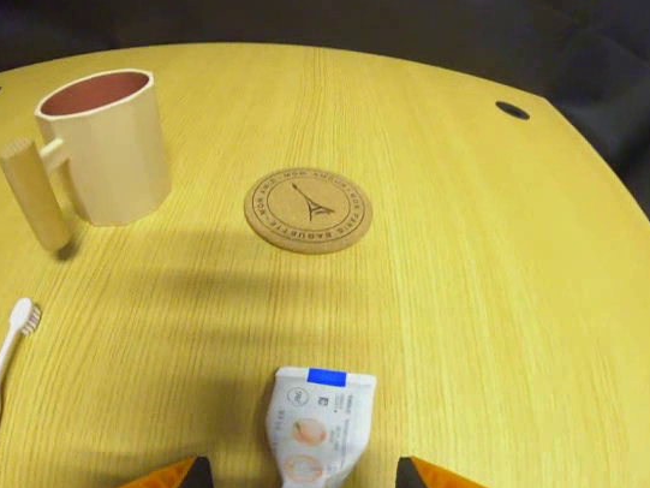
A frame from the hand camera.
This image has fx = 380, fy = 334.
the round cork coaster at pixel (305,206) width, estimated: 9.0 cm.
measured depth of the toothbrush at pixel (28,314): 18.2 cm.
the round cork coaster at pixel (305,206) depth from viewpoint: 26.9 cm.
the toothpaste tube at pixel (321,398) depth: 16.3 cm.
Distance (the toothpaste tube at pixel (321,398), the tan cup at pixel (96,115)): 20.0 cm.
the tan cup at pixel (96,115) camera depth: 16.4 cm.
